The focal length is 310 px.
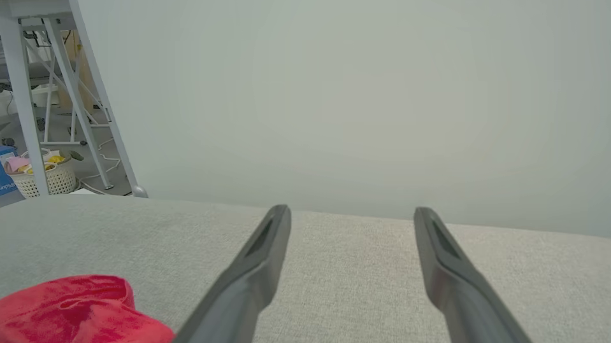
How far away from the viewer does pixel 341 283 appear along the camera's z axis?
324mm

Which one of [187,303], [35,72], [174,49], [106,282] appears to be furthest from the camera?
[35,72]

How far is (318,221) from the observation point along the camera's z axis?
18.02 inches

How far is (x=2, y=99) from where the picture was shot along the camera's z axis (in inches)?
113.32

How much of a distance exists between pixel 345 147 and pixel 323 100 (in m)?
0.10

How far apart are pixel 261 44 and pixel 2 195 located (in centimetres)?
177.9

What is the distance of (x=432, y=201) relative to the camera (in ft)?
2.02

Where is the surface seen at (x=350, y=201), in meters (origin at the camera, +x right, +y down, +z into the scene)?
(0.099, 0.067, 0.686)

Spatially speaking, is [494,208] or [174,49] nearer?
[494,208]

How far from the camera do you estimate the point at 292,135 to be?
675 mm

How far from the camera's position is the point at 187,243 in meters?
0.41

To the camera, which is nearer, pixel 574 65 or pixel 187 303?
pixel 187 303

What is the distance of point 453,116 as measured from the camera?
0.54 meters

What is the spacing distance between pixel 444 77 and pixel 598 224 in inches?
16.14

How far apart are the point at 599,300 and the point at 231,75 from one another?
68.1 cm

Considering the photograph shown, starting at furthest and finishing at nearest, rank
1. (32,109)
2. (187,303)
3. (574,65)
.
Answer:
(32,109) → (574,65) → (187,303)

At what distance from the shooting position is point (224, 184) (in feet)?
2.62

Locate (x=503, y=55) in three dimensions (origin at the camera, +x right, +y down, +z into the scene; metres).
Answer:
(0.319, -0.190, 0.481)

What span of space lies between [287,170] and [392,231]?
340mm

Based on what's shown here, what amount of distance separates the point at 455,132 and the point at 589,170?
0.24 metres

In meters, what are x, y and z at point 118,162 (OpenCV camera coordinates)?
(-1.053, -0.047, 1.882)

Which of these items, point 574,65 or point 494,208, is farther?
point 494,208

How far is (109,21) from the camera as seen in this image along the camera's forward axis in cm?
73.2
